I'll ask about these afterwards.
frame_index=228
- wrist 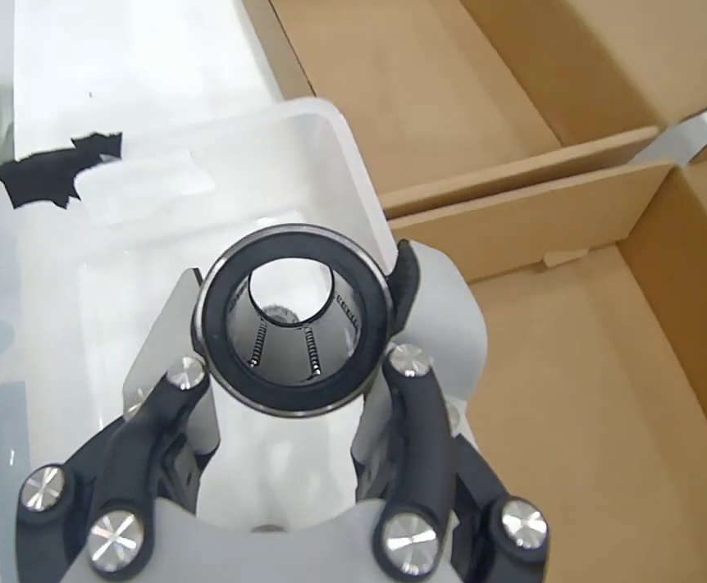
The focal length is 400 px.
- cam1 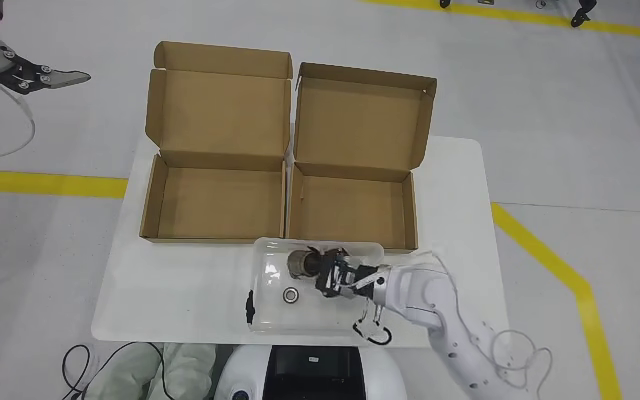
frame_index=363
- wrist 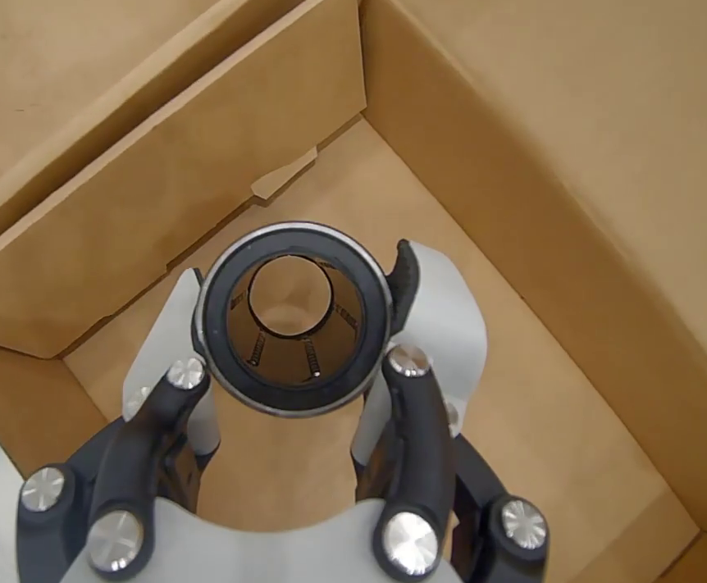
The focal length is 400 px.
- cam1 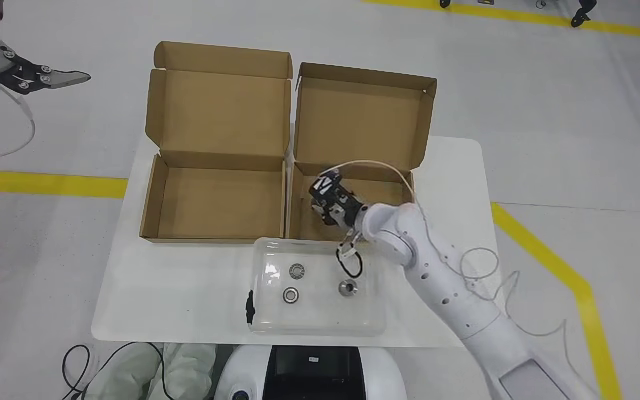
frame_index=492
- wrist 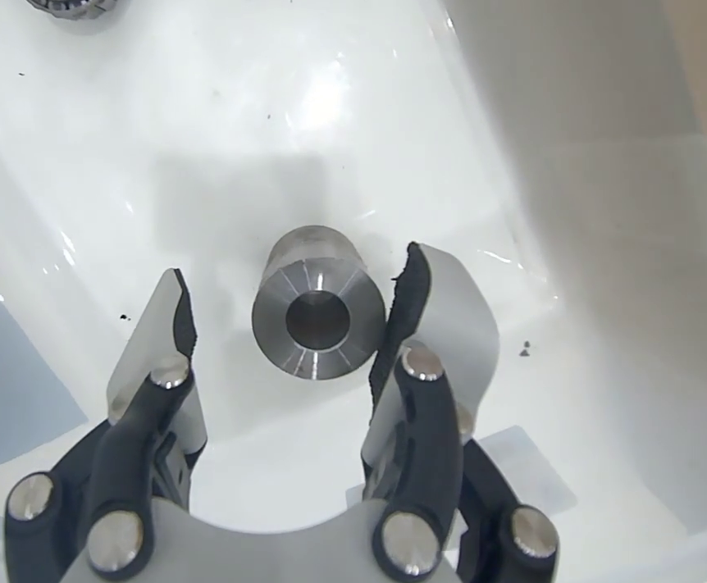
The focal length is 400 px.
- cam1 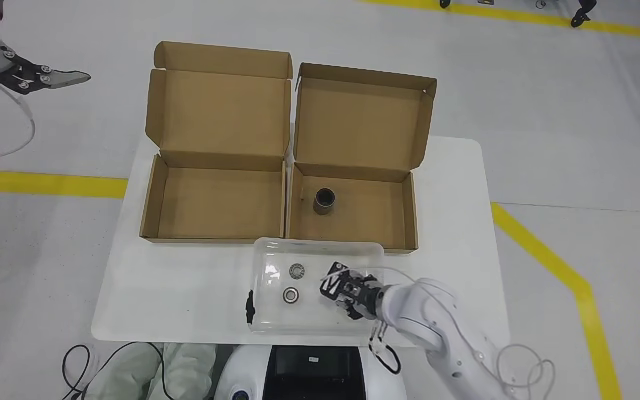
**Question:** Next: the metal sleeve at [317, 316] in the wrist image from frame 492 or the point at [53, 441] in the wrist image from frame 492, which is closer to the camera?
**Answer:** It looks like the metal sleeve at [317, 316] in the wrist image from frame 492 is nearer.

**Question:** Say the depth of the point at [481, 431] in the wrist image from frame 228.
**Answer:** Estimated at 0.255 m.

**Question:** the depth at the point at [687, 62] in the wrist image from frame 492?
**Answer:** Estimated at 0.078 m.

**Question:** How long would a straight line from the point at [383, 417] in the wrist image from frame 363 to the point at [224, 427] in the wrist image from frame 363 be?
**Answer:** Close to 0.126 m.

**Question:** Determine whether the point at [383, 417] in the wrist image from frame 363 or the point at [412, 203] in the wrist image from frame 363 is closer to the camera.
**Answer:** The point at [383, 417] in the wrist image from frame 363 sits closer.

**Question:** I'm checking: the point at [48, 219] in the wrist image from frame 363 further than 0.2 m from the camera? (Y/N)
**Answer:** N.

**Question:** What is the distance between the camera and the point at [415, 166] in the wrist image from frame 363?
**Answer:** The depth is 0.191 m.

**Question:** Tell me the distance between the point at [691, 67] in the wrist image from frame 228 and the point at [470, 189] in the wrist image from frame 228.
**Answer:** It comes to 0.193 m.

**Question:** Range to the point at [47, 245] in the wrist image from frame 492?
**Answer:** I'd say 0.140 m.

